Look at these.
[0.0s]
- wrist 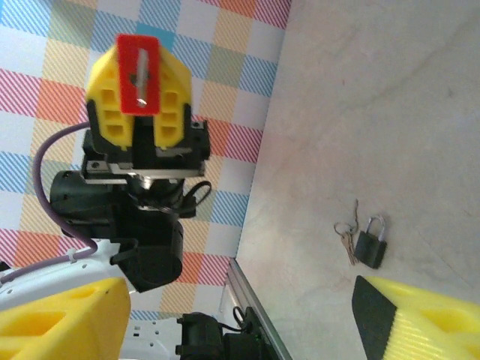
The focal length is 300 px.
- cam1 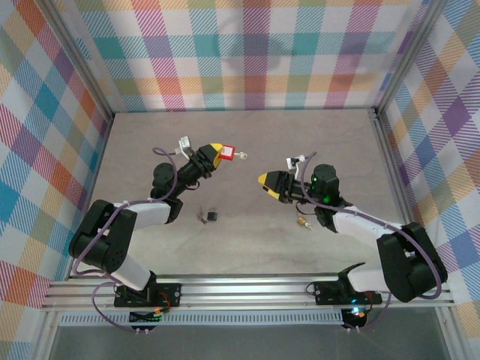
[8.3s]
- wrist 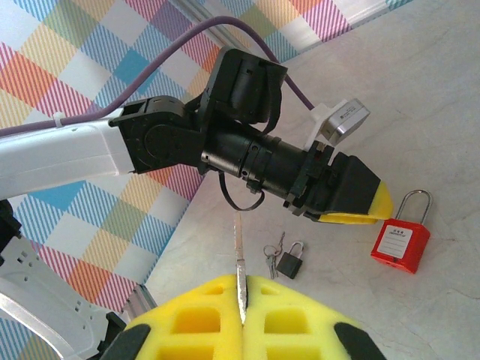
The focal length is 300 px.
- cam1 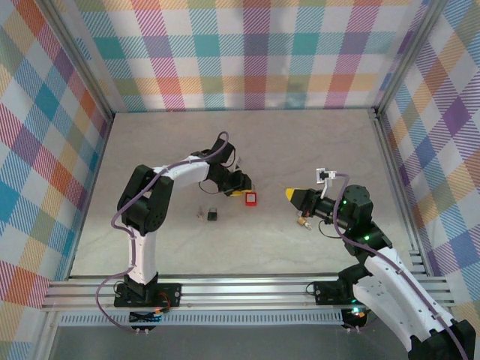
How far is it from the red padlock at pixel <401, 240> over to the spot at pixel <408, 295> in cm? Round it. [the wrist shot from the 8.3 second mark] 5
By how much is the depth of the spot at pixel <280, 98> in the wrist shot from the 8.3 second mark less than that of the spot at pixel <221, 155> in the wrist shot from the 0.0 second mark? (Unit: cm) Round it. 47
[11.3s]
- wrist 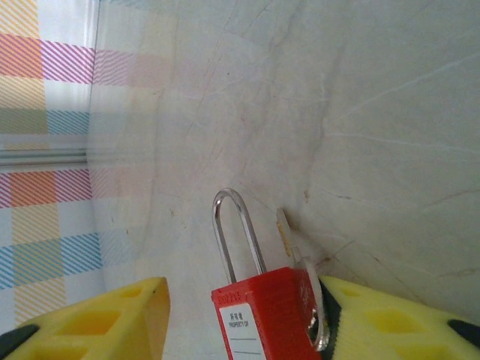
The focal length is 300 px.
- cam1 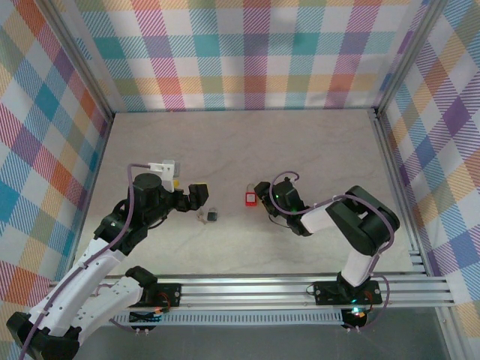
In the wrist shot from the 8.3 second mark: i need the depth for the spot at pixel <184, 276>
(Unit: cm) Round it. 61
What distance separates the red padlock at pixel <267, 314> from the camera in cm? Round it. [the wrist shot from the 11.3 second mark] 10
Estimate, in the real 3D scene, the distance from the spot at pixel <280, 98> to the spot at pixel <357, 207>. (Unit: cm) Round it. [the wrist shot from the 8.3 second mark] 12
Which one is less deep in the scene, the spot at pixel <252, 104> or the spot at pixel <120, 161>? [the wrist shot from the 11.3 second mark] spot at pixel <252, 104>
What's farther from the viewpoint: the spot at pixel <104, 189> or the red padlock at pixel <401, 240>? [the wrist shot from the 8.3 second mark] spot at pixel <104, 189>
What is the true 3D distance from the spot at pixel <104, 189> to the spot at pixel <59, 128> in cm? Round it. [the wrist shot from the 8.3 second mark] 50
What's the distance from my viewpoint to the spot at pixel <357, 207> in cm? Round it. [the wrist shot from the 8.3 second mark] 27
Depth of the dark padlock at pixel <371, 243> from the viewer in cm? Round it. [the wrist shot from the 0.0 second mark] 29
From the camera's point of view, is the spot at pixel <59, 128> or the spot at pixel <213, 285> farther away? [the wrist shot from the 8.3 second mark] spot at pixel <59, 128>
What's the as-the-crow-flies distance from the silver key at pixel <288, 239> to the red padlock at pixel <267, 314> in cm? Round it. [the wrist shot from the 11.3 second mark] 3
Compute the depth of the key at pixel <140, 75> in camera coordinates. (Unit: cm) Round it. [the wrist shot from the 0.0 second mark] 14
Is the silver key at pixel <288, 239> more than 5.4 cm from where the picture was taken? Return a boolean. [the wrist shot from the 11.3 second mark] True
